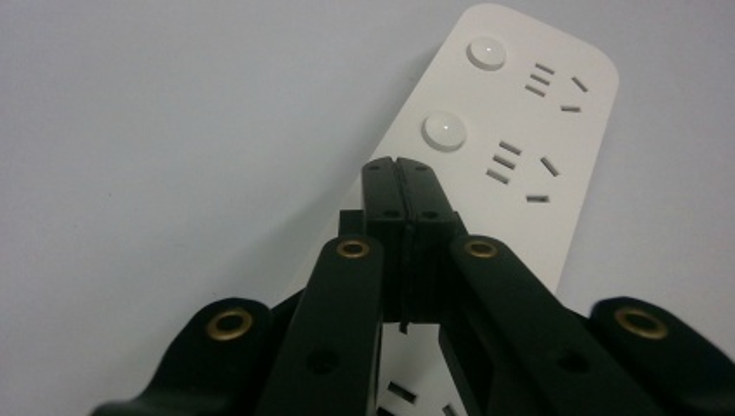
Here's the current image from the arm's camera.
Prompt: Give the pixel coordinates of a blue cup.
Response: No blue cup in view

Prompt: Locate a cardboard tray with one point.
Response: Not in this picture

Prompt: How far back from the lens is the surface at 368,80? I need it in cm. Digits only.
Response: 17.1

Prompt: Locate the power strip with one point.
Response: 522,130

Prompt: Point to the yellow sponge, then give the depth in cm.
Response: Not in this picture

